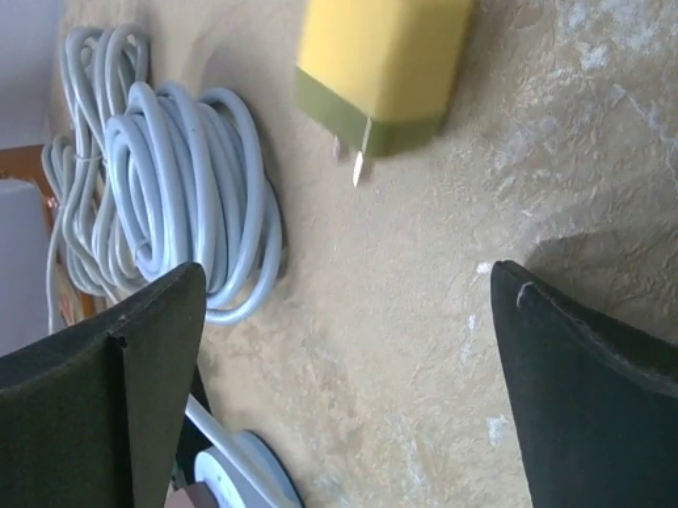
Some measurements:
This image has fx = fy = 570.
[request] Estimate how far the yellow plug at pixel x=387, y=13 sits to the left or right of the gripper tips. Round it. Tell me briefly.
[reply] 1 cm right.
